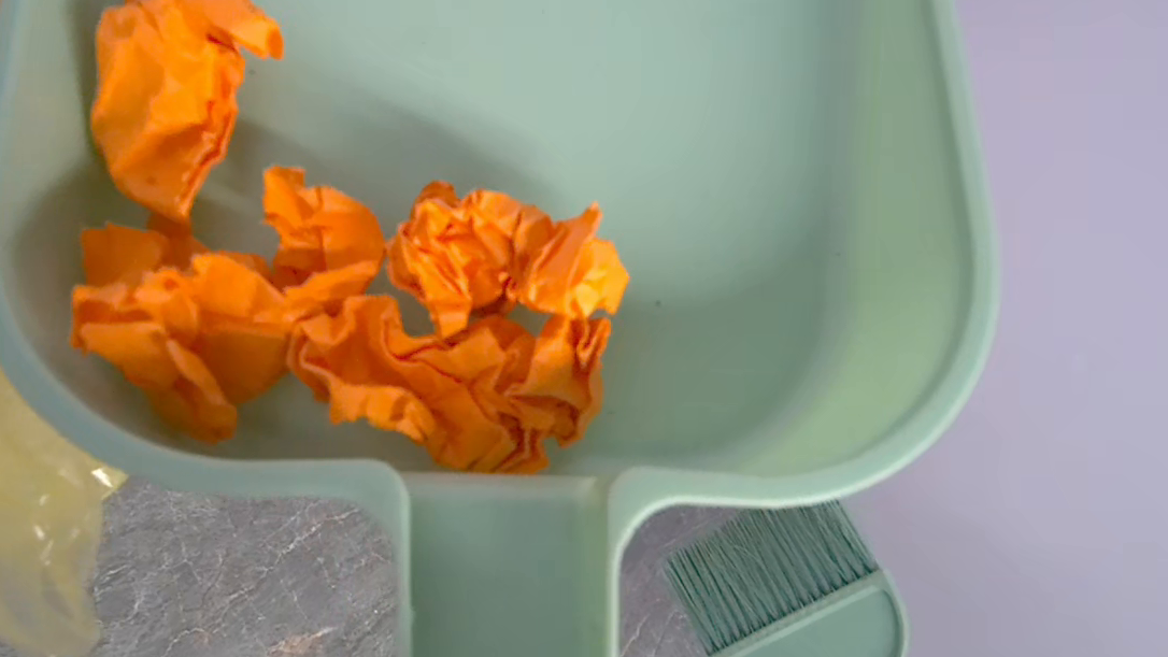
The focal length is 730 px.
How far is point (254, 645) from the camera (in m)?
0.390
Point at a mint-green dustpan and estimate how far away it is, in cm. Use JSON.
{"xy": [553, 32], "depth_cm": 13.6}
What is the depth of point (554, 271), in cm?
12.4
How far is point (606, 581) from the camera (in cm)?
8.6
